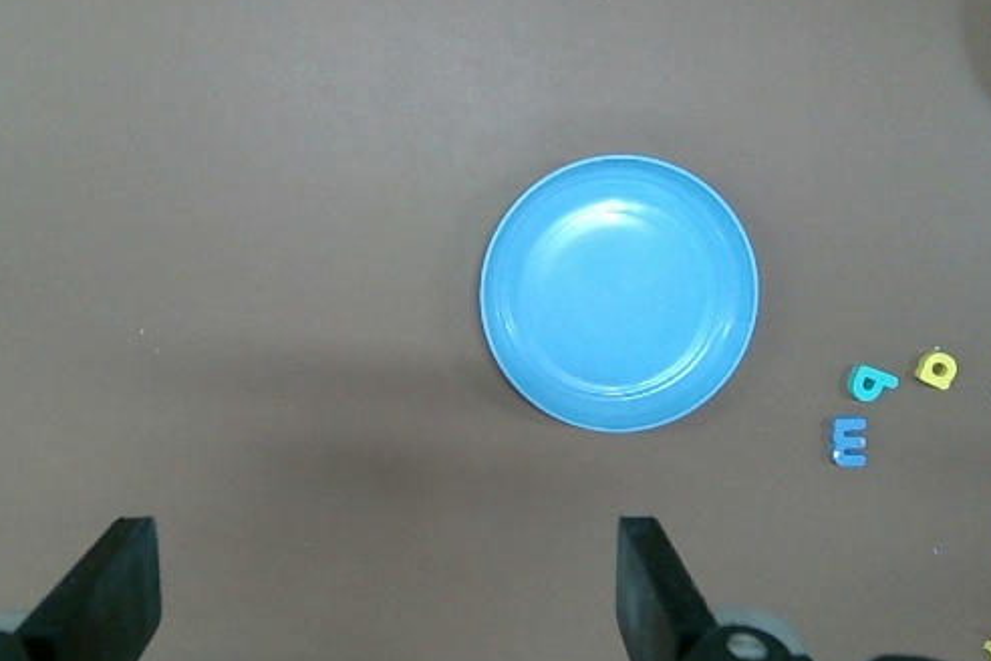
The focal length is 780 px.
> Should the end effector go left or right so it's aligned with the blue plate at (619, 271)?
Right
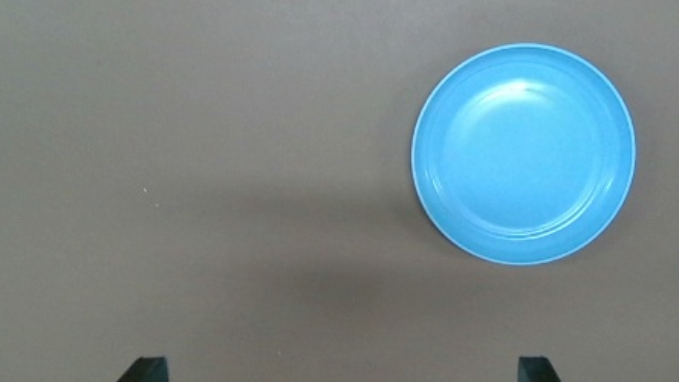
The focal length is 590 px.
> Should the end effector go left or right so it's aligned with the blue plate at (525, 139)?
Right
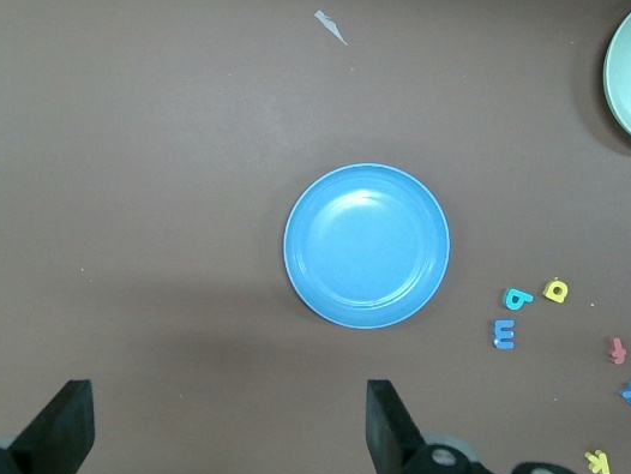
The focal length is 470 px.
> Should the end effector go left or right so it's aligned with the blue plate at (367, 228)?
Right
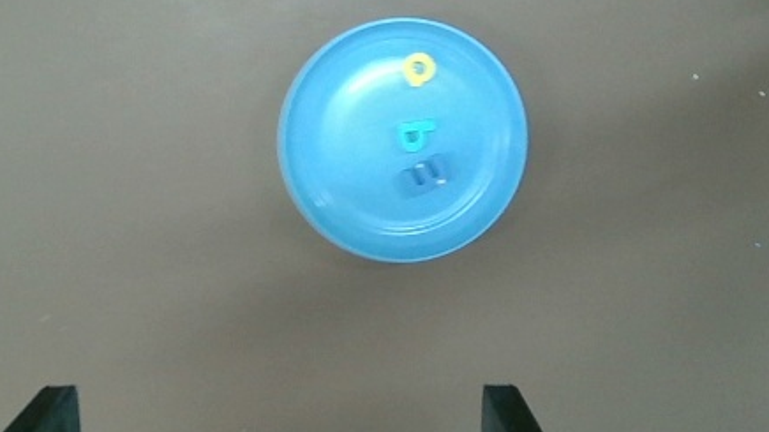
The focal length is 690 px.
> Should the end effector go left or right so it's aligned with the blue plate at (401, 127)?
Right
